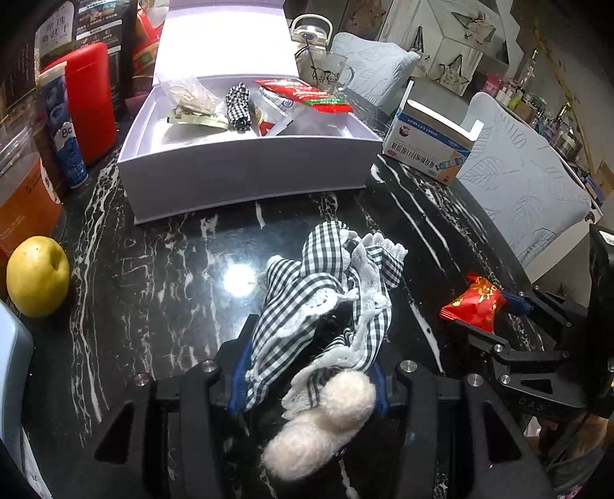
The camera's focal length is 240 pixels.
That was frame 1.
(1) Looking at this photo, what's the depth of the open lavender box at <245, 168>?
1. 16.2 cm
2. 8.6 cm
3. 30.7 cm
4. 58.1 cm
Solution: 1
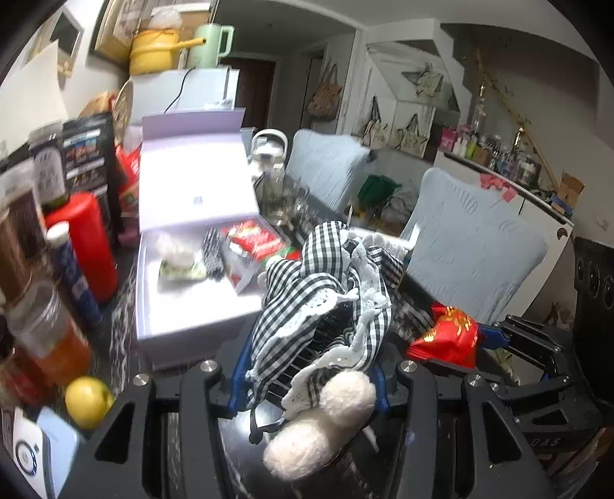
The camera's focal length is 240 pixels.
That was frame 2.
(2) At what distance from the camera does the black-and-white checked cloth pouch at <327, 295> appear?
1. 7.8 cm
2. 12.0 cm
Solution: 1
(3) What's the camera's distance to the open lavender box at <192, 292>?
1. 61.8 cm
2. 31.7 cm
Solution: 2
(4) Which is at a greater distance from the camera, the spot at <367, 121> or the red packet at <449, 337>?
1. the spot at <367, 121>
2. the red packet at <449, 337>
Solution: 1
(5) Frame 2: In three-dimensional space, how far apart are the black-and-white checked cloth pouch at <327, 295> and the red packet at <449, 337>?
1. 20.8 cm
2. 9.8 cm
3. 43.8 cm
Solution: 2
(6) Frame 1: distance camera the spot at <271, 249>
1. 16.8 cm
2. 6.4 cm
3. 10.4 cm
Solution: 1
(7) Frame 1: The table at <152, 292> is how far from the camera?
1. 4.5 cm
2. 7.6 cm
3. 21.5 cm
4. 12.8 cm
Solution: 4
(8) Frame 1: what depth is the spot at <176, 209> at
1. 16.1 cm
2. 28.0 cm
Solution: 1
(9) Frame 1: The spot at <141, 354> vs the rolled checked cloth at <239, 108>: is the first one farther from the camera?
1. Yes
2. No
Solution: 2
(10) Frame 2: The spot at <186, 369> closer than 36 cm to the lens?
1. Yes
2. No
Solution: 1
